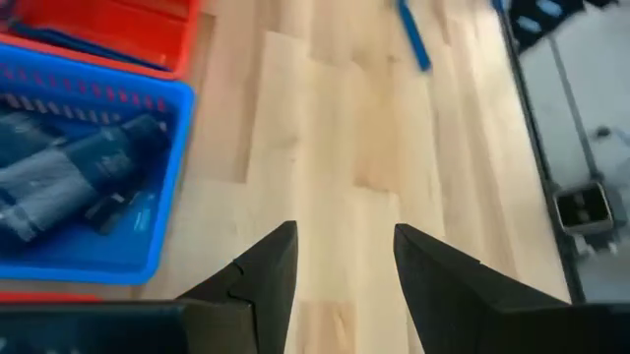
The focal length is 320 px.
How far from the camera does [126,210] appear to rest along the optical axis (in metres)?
0.20

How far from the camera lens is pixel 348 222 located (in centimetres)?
25.6

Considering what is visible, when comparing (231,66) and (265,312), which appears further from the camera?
(231,66)

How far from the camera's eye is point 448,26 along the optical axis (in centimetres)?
40.0

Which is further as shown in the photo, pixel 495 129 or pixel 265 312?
pixel 495 129

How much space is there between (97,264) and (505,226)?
13.34 inches

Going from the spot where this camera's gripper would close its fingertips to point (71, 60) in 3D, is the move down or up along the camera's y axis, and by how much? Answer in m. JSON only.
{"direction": "up", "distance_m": 0.083}

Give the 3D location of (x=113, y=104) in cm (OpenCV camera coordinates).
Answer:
(-12.7, -4.7, 19.6)

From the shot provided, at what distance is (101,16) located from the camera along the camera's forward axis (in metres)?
0.24

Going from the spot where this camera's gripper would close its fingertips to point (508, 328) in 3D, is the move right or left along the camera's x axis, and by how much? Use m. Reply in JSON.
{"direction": "right", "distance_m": 0.022}

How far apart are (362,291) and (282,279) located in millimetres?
178

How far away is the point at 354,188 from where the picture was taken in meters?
0.27

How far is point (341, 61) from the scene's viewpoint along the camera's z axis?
31.6 cm

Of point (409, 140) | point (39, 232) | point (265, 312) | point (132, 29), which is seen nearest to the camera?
point (265, 312)

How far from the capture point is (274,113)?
10.59 inches

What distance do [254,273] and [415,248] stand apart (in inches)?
1.74

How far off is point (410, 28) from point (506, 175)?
0.20m

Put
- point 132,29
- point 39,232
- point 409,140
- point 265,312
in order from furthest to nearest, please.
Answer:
point 409,140 > point 132,29 > point 39,232 > point 265,312

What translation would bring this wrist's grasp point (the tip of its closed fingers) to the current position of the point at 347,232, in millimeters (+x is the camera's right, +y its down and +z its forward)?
(14, 22, 144)

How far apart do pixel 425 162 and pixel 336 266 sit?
139 millimetres

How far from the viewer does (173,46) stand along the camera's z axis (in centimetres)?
25.5

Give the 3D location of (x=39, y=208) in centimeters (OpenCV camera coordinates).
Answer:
(-14.9, 1.5, 16.9)

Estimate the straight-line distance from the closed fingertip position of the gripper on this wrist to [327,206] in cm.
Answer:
14.6

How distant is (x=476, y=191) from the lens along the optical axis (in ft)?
1.04

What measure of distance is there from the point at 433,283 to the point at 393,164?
22.2 centimetres

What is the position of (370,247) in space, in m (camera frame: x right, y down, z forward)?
(0.042, 0.054, 0.255)
